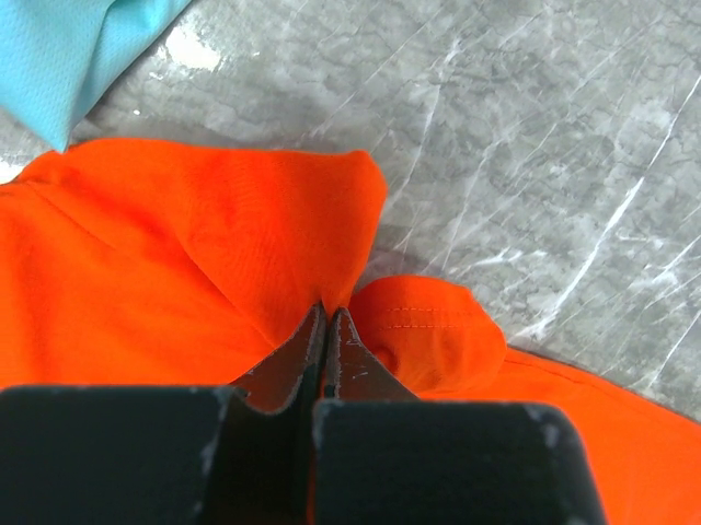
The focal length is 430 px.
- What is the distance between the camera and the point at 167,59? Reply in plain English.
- Measured from the camera, the point at 167,59 is 0.156 metres away.
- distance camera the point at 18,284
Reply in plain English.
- In this image, the depth of the point at 18,284 is roughly 0.160 metres.
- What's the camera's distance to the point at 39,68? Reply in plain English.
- Measured from the camera, the point at 39,68 is 0.122 metres away.
